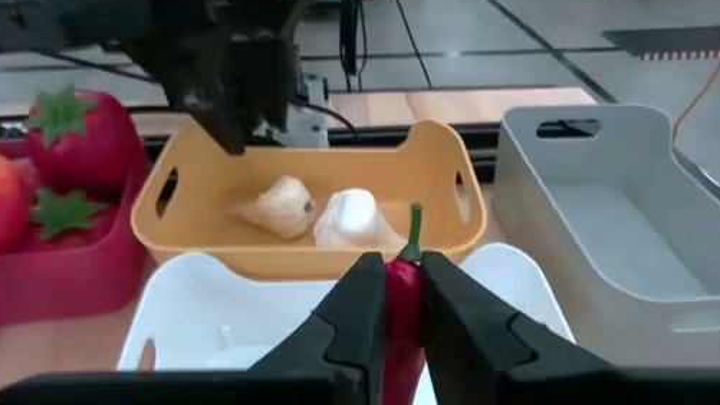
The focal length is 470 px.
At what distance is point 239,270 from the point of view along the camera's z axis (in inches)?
10.00

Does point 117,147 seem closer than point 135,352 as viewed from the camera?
No

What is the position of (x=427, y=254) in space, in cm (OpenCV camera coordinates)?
(1.5, 1.2, 10.4)

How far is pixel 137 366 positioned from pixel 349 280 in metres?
0.17

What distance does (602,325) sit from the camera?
0.26 metres

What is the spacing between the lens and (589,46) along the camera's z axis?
305.6 cm

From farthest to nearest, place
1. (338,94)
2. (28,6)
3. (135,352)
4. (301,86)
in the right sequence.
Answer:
1. (338,94)
2. (301,86)
3. (135,352)
4. (28,6)

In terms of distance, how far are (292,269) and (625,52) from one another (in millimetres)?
3404

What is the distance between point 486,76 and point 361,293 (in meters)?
2.77

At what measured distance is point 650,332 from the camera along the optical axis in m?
0.25

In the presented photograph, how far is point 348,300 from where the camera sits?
0.08 metres

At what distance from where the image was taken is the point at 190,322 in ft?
0.84

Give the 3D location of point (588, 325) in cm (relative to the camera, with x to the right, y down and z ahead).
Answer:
(12.9, 6.9, 26.4)

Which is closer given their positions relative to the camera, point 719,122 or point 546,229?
point 546,229

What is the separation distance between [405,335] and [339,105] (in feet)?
1.51

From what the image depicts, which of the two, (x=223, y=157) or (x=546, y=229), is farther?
(x=223, y=157)

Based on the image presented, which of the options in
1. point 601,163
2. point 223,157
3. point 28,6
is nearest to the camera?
point 28,6

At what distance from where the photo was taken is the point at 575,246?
25.6 cm

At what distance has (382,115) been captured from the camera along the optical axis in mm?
521

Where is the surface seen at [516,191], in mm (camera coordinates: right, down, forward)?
(114, -8, 341)

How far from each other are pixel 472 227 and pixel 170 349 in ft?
0.60

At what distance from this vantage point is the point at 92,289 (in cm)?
28.5

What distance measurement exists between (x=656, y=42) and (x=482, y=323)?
3814 mm
